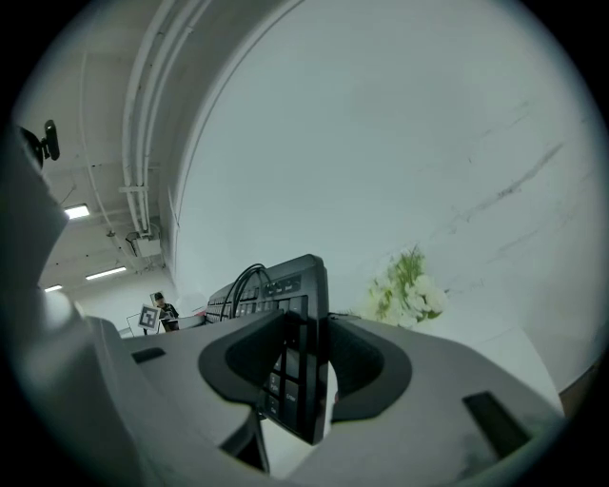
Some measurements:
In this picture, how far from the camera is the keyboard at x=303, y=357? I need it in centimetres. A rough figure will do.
~9 cm
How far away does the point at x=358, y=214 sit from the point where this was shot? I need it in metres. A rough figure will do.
~0.33 m
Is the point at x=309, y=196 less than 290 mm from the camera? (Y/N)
N
